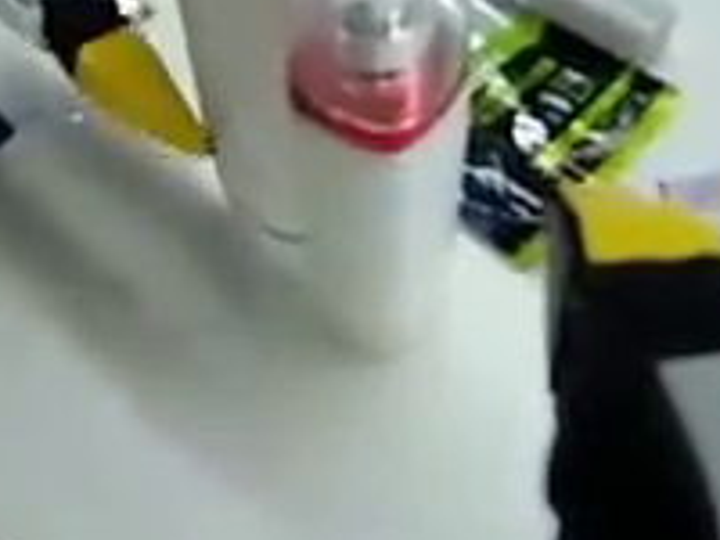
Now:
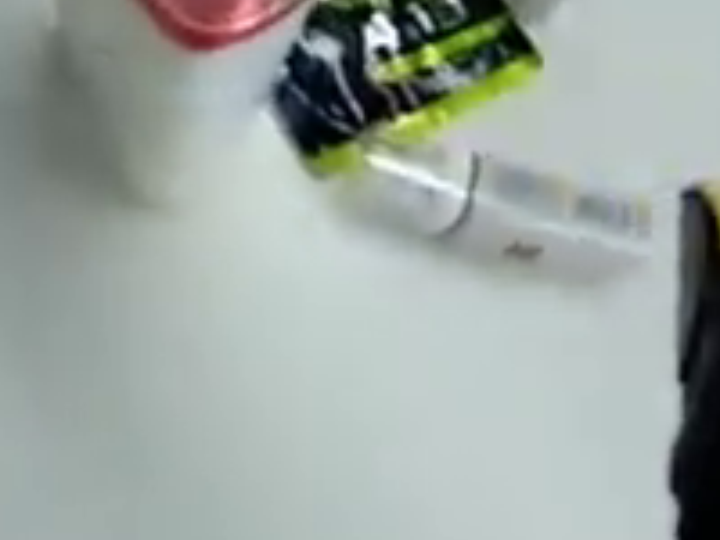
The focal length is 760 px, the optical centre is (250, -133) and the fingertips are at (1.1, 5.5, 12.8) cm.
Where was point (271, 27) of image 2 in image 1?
[444, 115]
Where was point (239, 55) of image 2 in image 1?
[425, 154]
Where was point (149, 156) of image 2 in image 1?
[365, 298]
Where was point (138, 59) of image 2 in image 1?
[334, 198]
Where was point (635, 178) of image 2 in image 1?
out of view
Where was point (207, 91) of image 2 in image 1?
[407, 198]
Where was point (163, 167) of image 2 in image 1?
[384, 298]
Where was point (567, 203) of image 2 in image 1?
out of view
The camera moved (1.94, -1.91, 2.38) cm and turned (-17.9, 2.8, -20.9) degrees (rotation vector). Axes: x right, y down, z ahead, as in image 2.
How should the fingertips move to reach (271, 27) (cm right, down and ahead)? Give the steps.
Same point in image 1: (444, 115)
Lens distortion: too large to triangulate
Estimated depth ≈ 16.0 cm
Right of the camera = (x - centre x) * depth / focal length = (271 - 250) * 16.0 / 760 = 0.4 cm
Down from the camera = (y - centre y) * depth / focal length = (27 - (-133)) * 16.0 / 760 = 3.4 cm
From the fingertips = (right, down, depth) - fingertips = (0.4, 3.4, 16.0) - (1.1, 5.5, 12.8) = (-0.7, -2.1, 3.2) cm
Between the fingers? no
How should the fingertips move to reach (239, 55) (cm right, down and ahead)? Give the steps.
Same point in image 1: (425, 154)
Lens distortion: too large to triangulate
Estimated depth ≈ 16.1 cm
Right of the camera = (x - centre x) * depth / focal length = (239 - 250) * 16.1 / 760 = -0.2 cm
Down from the camera = (y - centre y) * depth / focal length = (55 - (-133)) * 16.1 / 760 = 4.0 cm
From the fingertips = (right, down, depth) - fingertips = (-0.2, 4.0, 16.1) - (1.1, 5.5, 12.8) = (-1.3, -1.5, 3.3) cm
Between the fingers? no
